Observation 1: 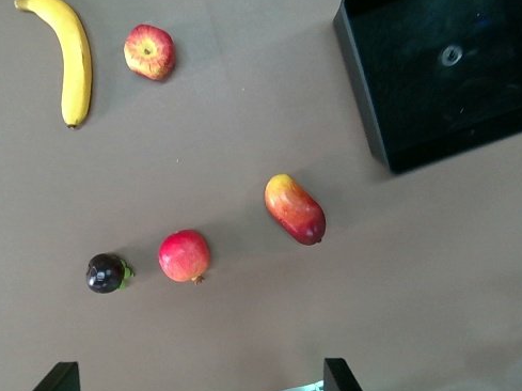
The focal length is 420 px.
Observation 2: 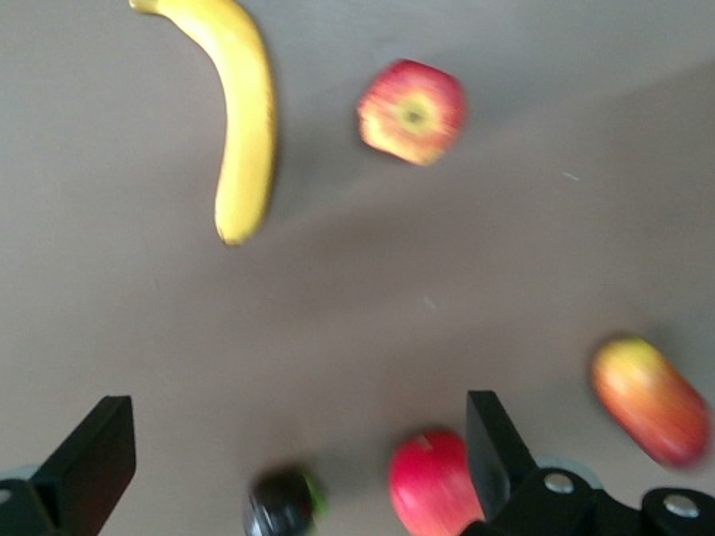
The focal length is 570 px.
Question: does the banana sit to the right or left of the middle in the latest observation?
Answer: left

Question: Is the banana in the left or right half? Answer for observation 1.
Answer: left

